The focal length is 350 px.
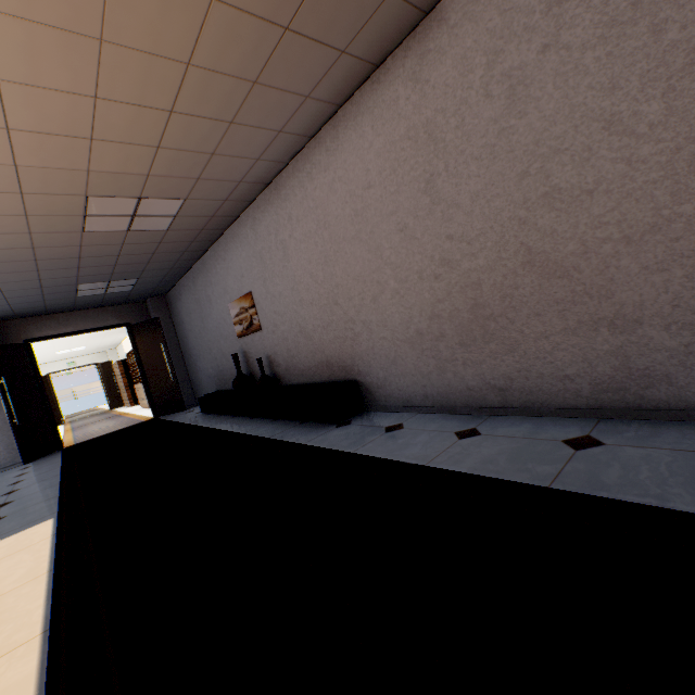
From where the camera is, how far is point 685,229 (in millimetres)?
1790

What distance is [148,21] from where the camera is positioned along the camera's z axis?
2.01 m

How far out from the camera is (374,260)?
342 centimetres

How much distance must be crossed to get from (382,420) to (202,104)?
3148 millimetres

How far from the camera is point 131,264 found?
19.7 feet

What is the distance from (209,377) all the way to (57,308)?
3522mm

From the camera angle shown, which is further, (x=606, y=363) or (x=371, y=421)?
(x=371, y=421)

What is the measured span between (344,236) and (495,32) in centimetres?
192

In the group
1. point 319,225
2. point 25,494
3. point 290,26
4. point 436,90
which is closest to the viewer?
point 290,26

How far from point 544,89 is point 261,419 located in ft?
15.5

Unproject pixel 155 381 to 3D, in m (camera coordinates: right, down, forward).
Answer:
(-4.89, 0.87, 8.86)

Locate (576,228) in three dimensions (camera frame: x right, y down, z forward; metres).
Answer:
(1.40, -0.73, 2.13)

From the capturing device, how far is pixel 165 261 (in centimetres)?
632

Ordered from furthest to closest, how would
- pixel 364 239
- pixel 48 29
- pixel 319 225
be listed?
pixel 319 225 > pixel 364 239 > pixel 48 29

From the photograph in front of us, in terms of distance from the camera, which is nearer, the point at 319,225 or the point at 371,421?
the point at 371,421

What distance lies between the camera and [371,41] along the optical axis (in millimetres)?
2592

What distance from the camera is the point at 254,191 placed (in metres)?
4.51

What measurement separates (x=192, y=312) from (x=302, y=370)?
4180 millimetres

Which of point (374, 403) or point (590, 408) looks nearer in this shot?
point (590, 408)

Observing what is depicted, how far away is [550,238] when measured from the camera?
2252mm

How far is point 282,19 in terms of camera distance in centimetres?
222

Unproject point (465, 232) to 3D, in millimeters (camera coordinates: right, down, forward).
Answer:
(903, -878, 2664)

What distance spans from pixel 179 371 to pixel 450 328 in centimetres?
806
